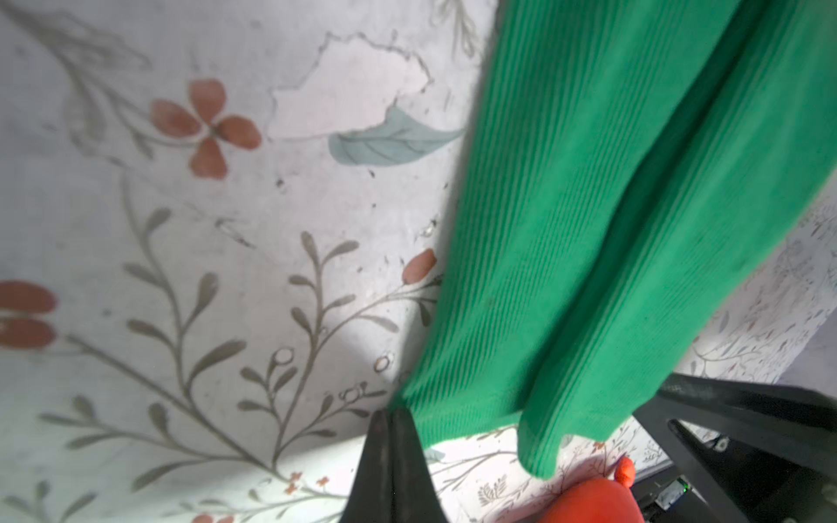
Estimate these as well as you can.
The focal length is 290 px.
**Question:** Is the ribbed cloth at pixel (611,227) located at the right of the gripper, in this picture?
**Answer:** Yes.

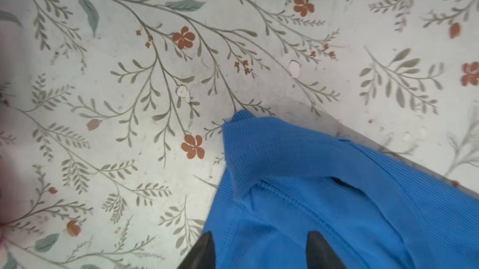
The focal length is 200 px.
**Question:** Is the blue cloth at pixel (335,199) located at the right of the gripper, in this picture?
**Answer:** Yes.

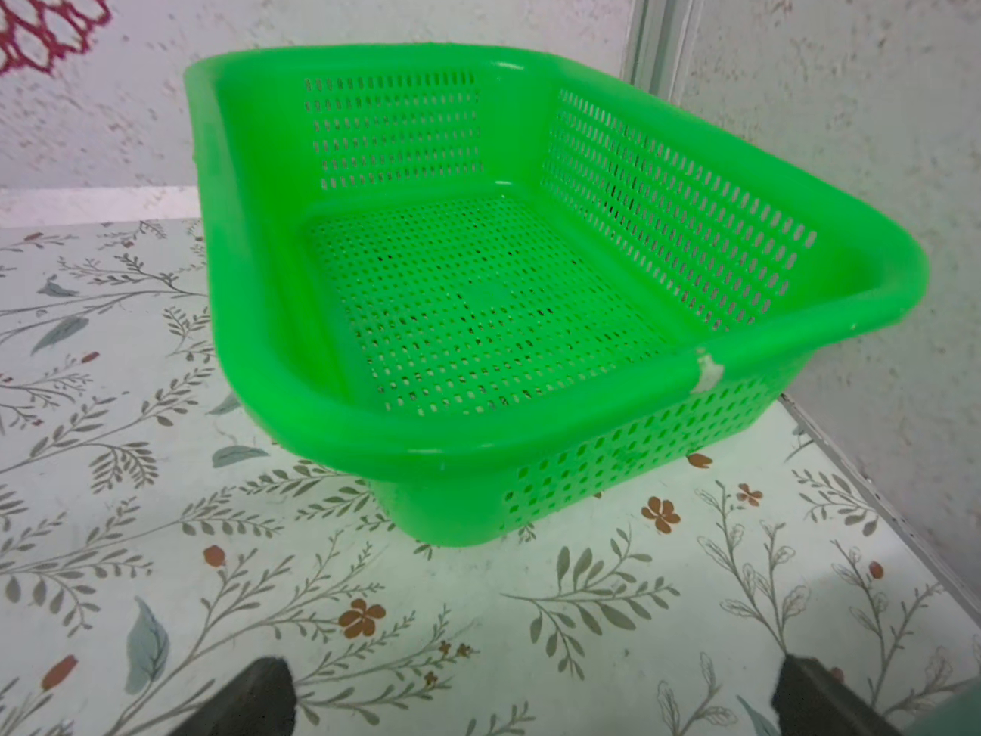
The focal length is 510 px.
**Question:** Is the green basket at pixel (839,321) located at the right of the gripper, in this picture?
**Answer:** Yes.

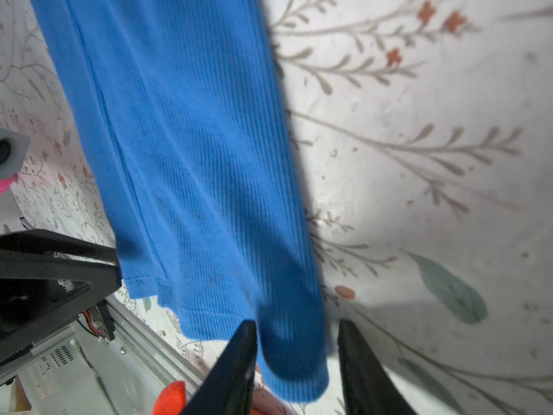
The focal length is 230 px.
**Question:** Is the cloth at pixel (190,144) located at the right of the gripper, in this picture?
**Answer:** No.

